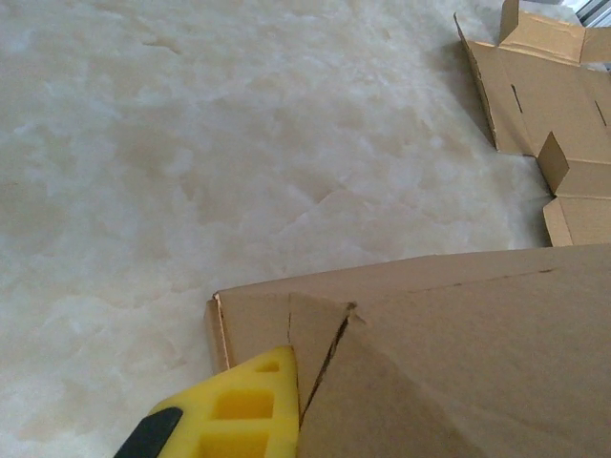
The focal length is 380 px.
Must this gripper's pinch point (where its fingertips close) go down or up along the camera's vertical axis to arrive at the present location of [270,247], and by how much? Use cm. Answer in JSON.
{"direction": "up", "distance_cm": 2.3}

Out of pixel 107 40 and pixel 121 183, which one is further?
pixel 107 40

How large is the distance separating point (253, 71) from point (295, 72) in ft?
0.126

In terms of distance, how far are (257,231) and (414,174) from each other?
15.9cm

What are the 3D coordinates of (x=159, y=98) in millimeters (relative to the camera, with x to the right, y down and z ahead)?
(-104, -100, 279)

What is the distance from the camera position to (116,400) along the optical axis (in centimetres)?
20.8

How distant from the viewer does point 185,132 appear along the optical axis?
277 millimetres

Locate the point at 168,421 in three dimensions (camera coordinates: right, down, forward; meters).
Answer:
(-0.021, 0.030, 0.060)

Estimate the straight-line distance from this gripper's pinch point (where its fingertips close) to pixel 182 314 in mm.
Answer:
159

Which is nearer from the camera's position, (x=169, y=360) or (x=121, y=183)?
(x=169, y=360)

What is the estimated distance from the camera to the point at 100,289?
224mm

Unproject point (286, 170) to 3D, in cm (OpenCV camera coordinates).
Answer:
(-1.0, -4.8, 29.5)

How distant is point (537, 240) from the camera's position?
0.361 meters

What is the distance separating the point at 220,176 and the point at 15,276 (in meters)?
0.138

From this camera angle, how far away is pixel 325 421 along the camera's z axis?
0.060 m

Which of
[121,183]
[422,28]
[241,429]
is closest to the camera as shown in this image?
[241,429]

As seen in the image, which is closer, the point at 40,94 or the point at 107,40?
the point at 40,94

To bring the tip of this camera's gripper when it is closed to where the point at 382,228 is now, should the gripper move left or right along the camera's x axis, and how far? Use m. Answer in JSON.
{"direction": "right", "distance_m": 0.067}

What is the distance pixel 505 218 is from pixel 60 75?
38.9 centimetres

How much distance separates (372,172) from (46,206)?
9.47 inches

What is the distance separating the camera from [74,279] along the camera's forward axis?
0.221 m

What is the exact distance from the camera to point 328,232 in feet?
0.945

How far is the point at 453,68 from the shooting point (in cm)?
41.0

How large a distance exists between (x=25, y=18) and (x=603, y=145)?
1.966 feet

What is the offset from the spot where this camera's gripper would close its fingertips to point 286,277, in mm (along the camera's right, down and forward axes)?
(-9, -3, 171)

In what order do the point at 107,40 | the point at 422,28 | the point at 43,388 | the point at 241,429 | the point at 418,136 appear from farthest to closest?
the point at 422,28, the point at 418,136, the point at 107,40, the point at 43,388, the point at 241,429

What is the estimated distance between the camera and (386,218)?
31.1cm
